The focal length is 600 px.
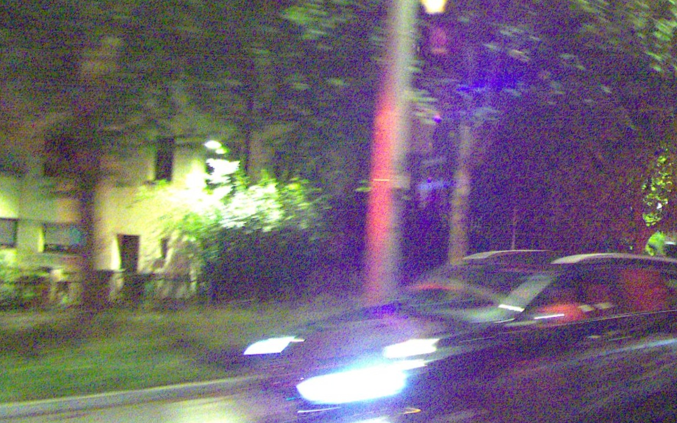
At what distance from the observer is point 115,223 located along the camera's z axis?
17.7 meters

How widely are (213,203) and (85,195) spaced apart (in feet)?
22.2

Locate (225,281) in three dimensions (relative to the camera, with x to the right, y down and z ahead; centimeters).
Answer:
(-281, 173, 1581)

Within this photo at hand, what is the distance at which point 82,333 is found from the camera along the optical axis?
739cm

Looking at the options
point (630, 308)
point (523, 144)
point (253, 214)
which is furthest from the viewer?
point (253, 214)

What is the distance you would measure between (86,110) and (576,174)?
10.7 metres

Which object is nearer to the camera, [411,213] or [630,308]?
[630,308]

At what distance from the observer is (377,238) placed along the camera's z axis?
7778 millimetres

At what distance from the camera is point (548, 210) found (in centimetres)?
1560

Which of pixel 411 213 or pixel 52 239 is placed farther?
pixel 52 239

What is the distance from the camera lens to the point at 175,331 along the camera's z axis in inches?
301

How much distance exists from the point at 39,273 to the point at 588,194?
45.0ft

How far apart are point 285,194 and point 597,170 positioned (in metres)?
7.56

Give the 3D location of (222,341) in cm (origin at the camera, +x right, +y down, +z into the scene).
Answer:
(-141, 156, 769)

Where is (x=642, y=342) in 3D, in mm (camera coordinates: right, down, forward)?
(2360, 980, 4364)

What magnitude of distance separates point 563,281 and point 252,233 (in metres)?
11.4

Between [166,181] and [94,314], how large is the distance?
8533 millimetres

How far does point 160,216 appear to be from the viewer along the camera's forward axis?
16658 mm

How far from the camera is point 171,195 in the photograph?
16.9m

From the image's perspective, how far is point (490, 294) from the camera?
4.81 m

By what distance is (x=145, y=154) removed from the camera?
1738 centimetres

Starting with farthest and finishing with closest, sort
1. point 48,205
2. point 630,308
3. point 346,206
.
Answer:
point 48,205 > point 346,206 > point 630,308

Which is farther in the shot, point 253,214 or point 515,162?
point 253,214
